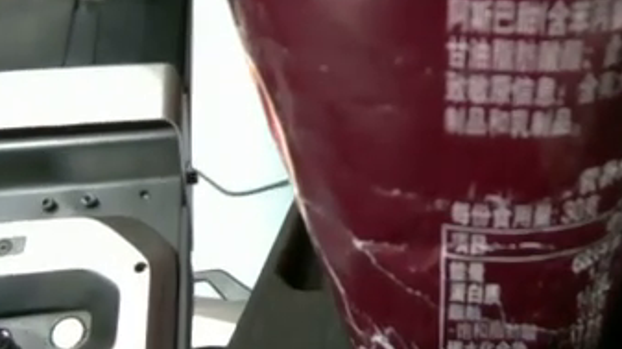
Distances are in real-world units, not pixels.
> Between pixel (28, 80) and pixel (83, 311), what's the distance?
About 17.5 centimetres.
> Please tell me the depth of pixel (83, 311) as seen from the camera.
About 37.6 centimetres.
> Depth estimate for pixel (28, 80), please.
About 44.8 centimetres.
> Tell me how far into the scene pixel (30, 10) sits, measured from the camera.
About 48.4 centimetres.
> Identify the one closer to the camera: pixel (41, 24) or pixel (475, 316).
Pixel (475, 316).
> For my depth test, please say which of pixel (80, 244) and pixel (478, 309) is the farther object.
Pixel (80, 244).
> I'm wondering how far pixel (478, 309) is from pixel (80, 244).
About 37.6 centimetres.
